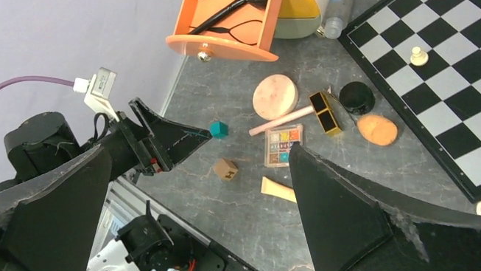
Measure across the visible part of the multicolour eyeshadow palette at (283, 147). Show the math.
Physical size ≈ 7.2 cm
Opposite edges: (283, 126), (283, 166)
Size in pixels = 166 − 126 = 40 px
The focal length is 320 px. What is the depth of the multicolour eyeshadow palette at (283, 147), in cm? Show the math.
Distance from the camera = focal length × physical size ÷ size in pixels = 320 × 7.2 ÷ 40 = 57.6 cm
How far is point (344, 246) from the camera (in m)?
0.09
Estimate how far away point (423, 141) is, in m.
0.42
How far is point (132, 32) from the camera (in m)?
0.79
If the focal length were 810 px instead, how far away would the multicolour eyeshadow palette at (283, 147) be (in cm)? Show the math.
Distance from the camera = focal length × physical size ÷ size in pixels = 810 × 7.2 ÷ 40 = 145.8 cm
